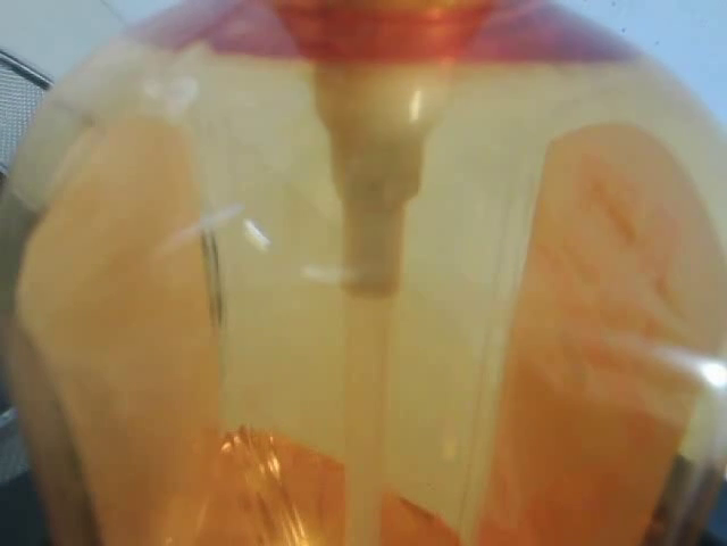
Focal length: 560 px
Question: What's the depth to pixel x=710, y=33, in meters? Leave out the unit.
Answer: 0.388

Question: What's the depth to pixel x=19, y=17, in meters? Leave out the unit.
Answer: 0.451

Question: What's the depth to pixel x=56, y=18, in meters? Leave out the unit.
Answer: 0.494

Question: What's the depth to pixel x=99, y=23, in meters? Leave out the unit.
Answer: 0.550

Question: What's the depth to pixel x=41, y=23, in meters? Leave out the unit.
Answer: 0.470

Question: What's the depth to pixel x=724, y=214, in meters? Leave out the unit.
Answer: 0.398

